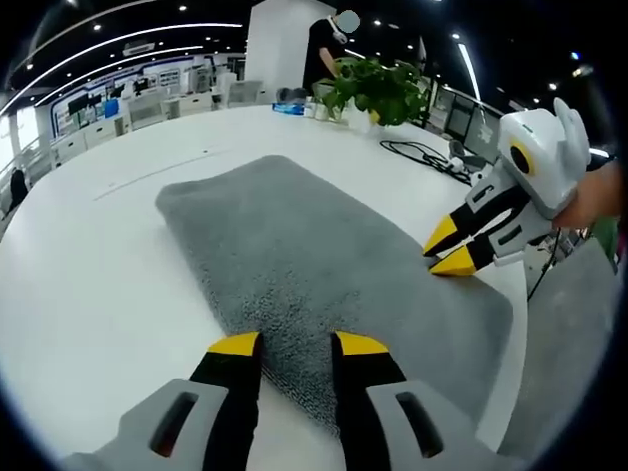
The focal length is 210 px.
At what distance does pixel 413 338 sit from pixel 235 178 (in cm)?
24.7

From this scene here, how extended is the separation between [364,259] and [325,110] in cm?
70.3

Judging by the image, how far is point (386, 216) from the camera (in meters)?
0.266

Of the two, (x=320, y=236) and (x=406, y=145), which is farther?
(x=406, y=145)

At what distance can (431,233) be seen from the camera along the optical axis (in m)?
0.255

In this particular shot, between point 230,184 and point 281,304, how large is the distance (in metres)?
0.160

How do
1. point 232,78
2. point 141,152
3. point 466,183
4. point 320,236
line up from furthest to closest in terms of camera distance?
point 232,78, point 466,183, point 141,152, point 320,236

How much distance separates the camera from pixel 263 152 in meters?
0.383

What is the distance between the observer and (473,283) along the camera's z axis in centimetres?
18.1

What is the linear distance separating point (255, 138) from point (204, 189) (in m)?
0.297

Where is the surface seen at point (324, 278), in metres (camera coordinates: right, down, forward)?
(0.008, 0.032, 0.154)

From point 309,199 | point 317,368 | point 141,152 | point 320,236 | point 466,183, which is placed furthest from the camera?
point 466,183

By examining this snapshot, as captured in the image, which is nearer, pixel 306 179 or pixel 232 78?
pixel 306 179

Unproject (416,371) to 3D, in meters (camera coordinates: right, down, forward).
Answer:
(0.068, 0.088, 0.106)

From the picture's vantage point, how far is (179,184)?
219mm

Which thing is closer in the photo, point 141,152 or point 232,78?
point 141,152

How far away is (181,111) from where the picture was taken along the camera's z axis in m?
1.886

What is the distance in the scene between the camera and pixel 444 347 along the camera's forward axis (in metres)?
0.119

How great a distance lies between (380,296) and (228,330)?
111mm

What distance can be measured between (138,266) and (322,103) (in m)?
0.740

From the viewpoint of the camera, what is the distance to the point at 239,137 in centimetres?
45.6

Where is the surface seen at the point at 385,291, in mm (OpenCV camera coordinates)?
(55, 43, 154)

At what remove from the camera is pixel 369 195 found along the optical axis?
30.3 centimetres
